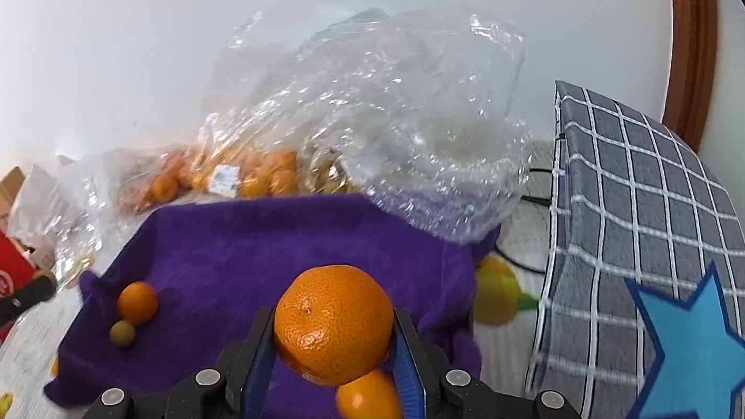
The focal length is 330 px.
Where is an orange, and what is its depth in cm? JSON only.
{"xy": [333, 318], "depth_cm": 9.6}
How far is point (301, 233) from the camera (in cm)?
30.1
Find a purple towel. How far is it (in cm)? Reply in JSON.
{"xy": [222, 261], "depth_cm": 30.3}
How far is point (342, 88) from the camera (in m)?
0.322
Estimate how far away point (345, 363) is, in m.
0.094
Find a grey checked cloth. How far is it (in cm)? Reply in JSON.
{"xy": [609, 201], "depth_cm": 19.0}
